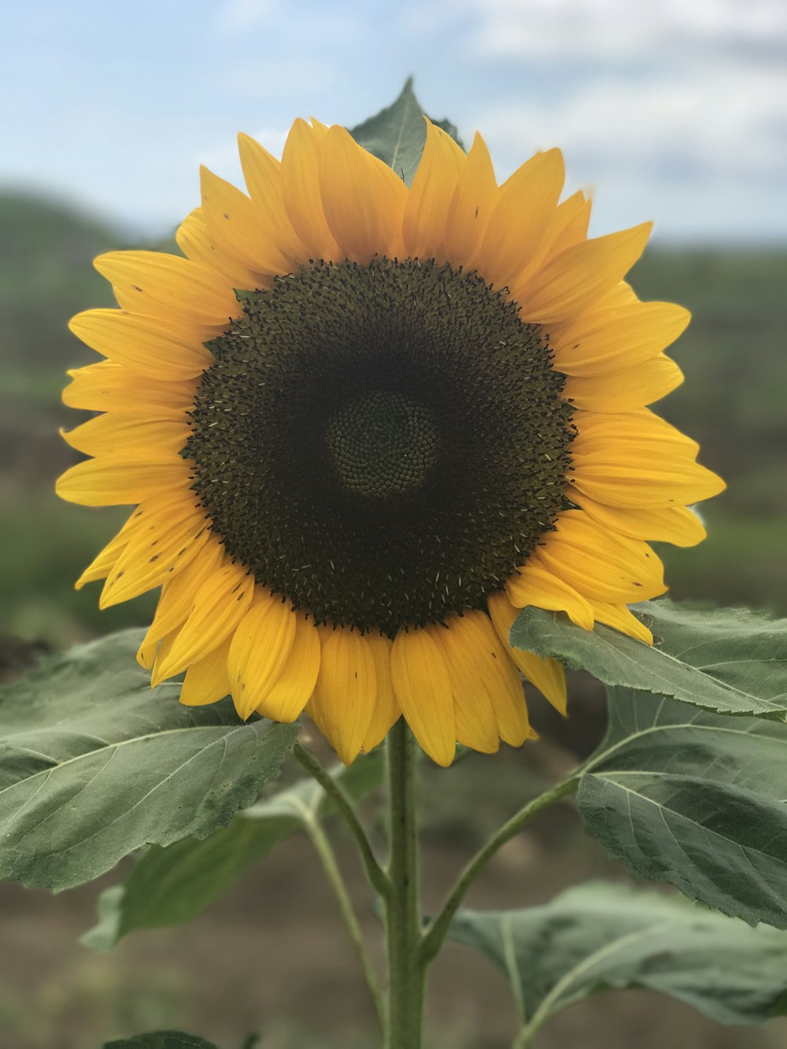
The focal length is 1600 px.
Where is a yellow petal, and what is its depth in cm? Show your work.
Location: (638, 463)
Endpoints: (572, 446), (723, 485)
Apparent span = √((723 − 572)² + (485 − 446)²) = 156 px
Actual span ≈ 4.2 cm
Distance from the camera = focal length × actual span ÷ apparent span = 1600 × 4.2 ÷ 156 = 43.1 cm
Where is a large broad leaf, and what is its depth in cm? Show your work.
Location: (216, 858)
Endpoints: (82, 938), (380, 759)
Apparent span = √((380 − 82)² + (938 − 759)²) = 348 px
Actual span ≈ 12.2 cm
Distance from the camera = focal length × actual span ÷ apparent span = 1600 × 12.2 ÷ 348 = 56.1 cm
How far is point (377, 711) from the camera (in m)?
0.431
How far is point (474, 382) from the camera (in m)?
0.426
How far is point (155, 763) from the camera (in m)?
0.414
